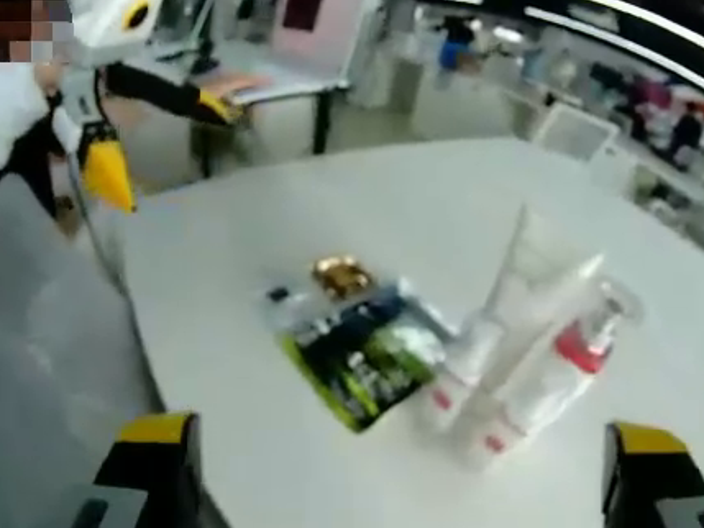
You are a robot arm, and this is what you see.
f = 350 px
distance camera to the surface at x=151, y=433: 86 mm
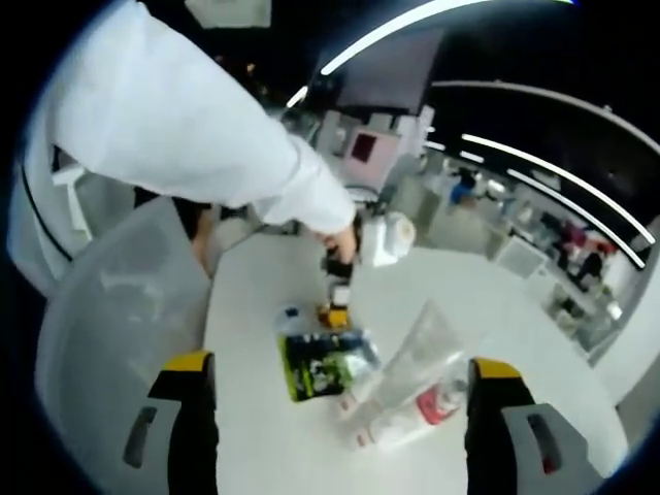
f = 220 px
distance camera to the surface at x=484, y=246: 2248 mm
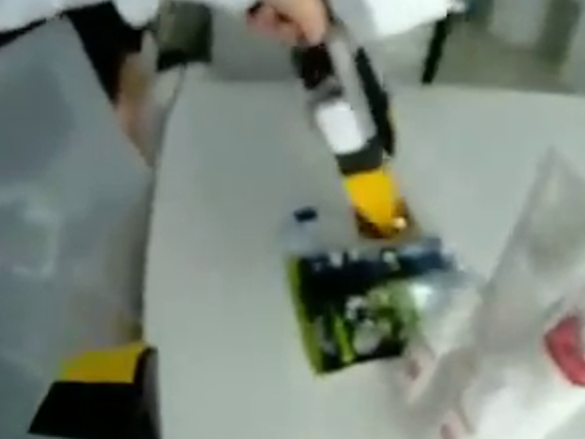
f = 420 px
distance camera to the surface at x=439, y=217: 442 mm
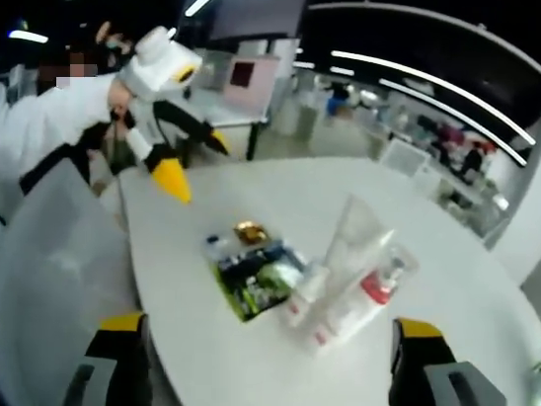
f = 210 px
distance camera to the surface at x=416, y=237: 518 mm
